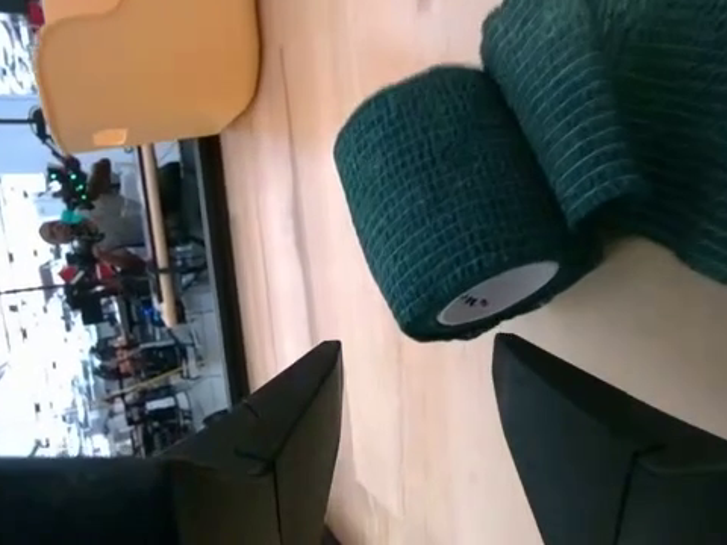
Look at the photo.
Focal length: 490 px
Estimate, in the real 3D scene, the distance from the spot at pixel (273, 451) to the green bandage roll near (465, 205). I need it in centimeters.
6.2 centimeters
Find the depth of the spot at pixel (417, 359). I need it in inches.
7.3 inches
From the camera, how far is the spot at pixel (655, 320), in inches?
3.9 inches
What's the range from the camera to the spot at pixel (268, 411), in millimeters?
69 millimeters
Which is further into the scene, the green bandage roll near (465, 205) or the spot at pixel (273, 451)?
The green bandage roll near (465, 205)
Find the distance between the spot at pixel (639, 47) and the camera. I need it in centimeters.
9.5 centimeters
